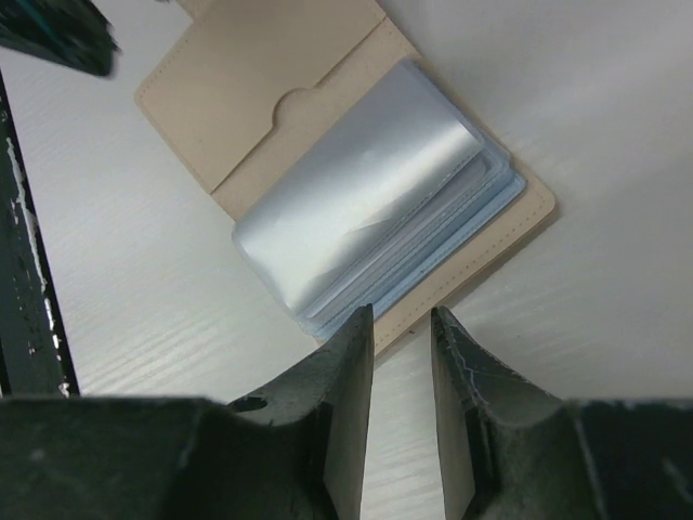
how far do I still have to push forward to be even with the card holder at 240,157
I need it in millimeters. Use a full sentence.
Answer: The approach depth from the fingertips to the card holder at 240,157 is about 86 millimeters.
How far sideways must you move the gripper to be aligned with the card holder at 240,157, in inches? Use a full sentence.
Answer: The lateral shift required before the jaws line up with the card holder at 240,157 is 2.8 inches left.
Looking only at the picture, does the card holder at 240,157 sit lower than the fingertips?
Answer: No.
